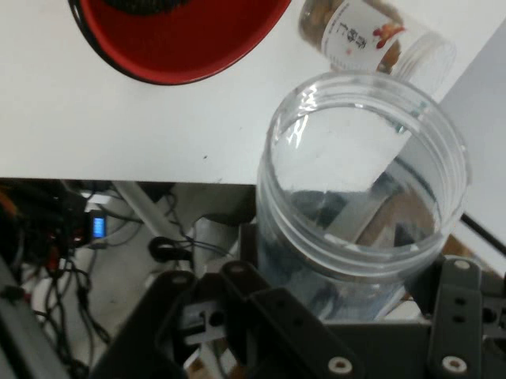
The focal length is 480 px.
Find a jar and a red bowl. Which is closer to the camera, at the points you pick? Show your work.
Jar: at (362, 35), depth ≈ 38.0 cm
Red bowl: at (182, 45), depth ≈ 29.3 cm
Depths: 29.3 < 38.0
Answer: red bowl
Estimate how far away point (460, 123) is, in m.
1.084
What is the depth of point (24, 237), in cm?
65.3
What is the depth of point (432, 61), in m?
0.364
